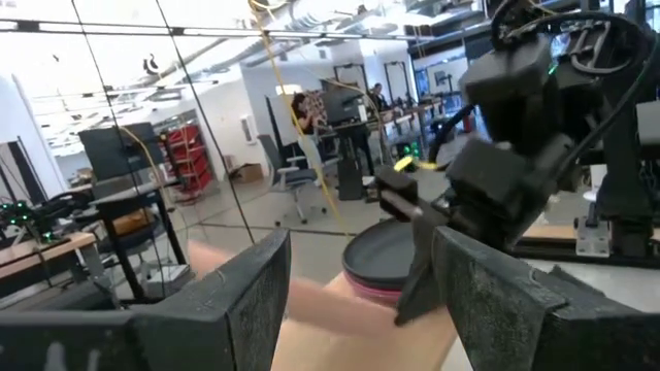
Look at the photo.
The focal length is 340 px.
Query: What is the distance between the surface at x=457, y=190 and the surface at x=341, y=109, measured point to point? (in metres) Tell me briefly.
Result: They're about 4.29 metres apart.
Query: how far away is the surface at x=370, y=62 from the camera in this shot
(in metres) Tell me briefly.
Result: Maybe 5.47 metres.
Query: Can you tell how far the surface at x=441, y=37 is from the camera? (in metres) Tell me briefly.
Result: Looks like 5.34 metres.
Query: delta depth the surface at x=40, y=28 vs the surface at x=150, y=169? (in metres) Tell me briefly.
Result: It's 1.06 metres deeper.
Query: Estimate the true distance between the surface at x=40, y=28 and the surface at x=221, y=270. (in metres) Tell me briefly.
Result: ~5.15 metres
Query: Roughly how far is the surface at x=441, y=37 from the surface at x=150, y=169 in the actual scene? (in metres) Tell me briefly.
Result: I'd say 4.78 metres.
